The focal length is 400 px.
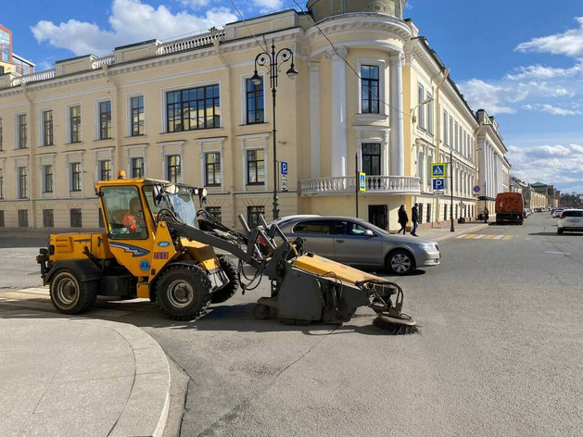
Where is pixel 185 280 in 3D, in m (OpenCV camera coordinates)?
(-1.61, 0.94, 6.07)

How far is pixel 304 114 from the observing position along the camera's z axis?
960 inches

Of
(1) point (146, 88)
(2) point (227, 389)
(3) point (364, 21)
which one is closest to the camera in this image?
(2) point (227, 389)

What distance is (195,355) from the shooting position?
4809mm

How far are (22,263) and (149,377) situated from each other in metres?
13.1

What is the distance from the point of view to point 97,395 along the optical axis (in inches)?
137

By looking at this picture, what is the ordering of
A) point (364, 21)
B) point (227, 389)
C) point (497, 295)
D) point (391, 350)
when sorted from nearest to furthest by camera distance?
point (227, 389)
point (391, 350)
point (497, 295)
point (364, 21)

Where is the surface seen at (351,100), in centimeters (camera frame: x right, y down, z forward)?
(355, -697, 2350)

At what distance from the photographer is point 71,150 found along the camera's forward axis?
1203 inches

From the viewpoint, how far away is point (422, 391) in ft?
12.5

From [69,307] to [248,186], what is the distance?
62.4 ft

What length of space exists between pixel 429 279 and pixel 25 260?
1425cm

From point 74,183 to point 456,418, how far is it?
109ft

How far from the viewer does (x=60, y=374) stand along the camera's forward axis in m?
3.93

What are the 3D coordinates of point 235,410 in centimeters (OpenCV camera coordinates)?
(-49, 169, 349)

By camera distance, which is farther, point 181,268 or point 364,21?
point 364,21

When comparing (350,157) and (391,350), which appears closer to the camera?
(391,350)

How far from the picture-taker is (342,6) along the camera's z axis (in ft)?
76.7

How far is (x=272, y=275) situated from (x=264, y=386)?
2189 mm

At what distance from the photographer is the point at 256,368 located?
14.4 feet

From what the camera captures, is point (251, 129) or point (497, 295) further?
point (251, 129)

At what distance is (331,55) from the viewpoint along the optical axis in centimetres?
2312

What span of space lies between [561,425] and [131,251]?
5.97m
